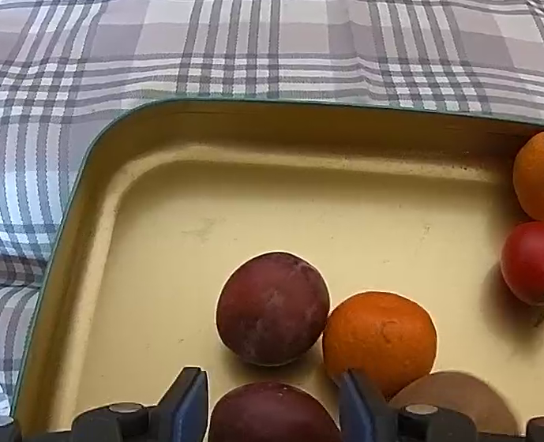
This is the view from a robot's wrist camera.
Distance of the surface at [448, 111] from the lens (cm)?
The surface at [448, 111] sits about 24.7 cm away.

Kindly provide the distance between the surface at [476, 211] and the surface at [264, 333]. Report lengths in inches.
Looks like 4.7 in.

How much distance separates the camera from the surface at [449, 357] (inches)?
About 8.5 in from the camera.

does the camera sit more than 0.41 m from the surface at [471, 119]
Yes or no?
no

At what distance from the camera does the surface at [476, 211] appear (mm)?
Somewhere near 252 mm.

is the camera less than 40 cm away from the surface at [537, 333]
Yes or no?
yes

